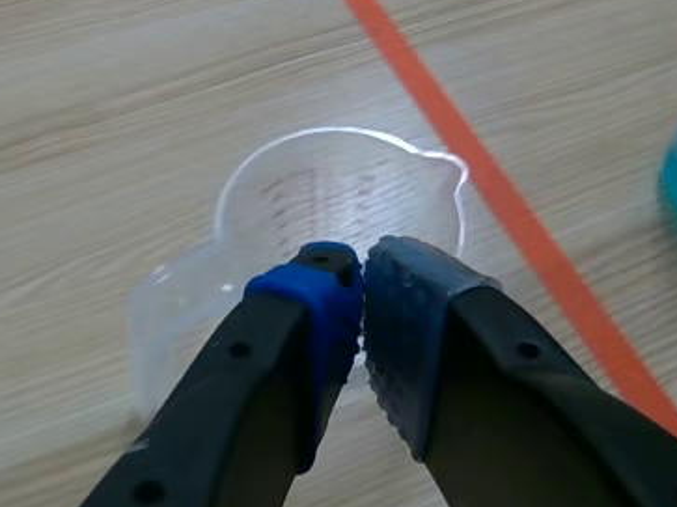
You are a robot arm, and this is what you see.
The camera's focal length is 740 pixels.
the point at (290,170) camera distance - 31.0 cm.
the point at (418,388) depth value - 9.4 cm.
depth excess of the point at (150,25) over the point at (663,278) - 8.4 cm.
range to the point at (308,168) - 31.2 cm.
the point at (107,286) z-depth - 35.4 cm.
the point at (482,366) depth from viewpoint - 7.9 cm.
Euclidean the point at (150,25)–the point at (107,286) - 19.0 cm.
